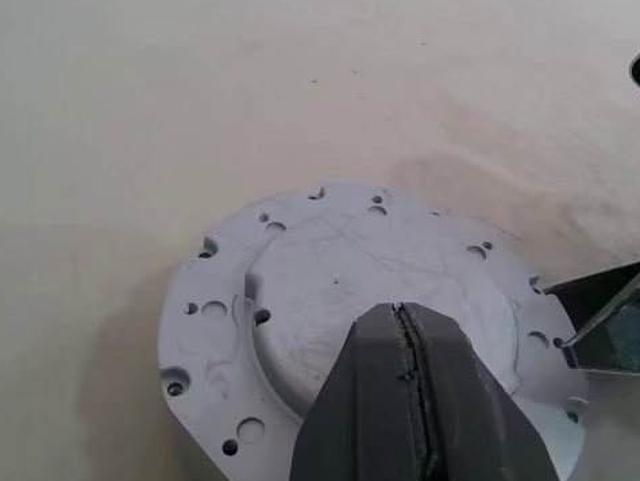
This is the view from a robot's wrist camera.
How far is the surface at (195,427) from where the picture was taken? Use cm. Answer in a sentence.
Seen from the camera, the surface at (195,427) lies at a depth of 9.1 cm.
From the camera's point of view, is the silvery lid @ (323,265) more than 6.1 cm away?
Yes
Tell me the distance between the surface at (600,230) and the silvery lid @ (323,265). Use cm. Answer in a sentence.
A string stretched from the surface at (600,230) to the silvery lid @ (323,265) would measure 14.8 cm.
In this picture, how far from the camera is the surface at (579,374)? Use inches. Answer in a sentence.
Relative to the camera, the surface at (579,374) sits at a depth of 4.4 in.
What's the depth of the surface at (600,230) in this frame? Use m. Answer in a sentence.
The estimated depth of the surface at (600,230) from the camera is 0.212 m.
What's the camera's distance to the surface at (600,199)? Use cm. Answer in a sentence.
Seen from the camera, the surface at (600,199) lies at a depth of 22.7 cm.
